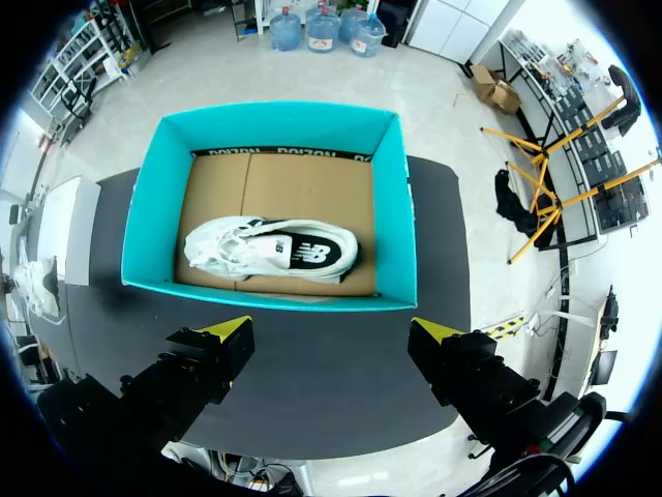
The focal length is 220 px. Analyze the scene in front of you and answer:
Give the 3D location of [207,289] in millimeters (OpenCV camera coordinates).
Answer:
(-214, 77, 324)

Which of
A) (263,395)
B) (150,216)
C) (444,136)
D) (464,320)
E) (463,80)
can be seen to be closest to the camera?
(150,216)

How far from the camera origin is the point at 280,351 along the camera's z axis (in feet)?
1.17

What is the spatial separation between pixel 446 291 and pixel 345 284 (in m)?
0.22

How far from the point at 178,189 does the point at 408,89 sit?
6.382 feet

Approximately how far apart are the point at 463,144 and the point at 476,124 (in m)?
0.43

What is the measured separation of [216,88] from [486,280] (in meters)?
2.60

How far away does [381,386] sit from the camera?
364 millimetres

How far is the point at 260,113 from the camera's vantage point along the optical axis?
288 millimetres

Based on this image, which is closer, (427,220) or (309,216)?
(309,216)

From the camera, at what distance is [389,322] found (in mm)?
387

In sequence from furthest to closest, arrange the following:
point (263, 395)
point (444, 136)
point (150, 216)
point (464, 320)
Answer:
point (444, 136) > point (464, 320) > point (263, 395) > point (150, 216)

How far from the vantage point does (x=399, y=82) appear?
1.49 m

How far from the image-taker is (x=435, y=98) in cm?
151.6

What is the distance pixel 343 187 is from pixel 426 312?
0.976 ft

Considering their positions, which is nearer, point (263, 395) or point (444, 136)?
point (263, 395)

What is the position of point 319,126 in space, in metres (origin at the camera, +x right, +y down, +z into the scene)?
(-0.024, -0.196, 0.328)

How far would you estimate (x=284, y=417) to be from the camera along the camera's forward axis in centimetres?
33.1

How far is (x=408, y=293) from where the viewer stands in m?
0.26

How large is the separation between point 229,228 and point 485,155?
2.05 meters

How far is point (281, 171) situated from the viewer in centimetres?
40.5

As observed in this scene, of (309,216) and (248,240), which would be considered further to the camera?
(309,216)

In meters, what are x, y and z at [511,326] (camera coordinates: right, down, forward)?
(1.444, 0.666, 1.239)
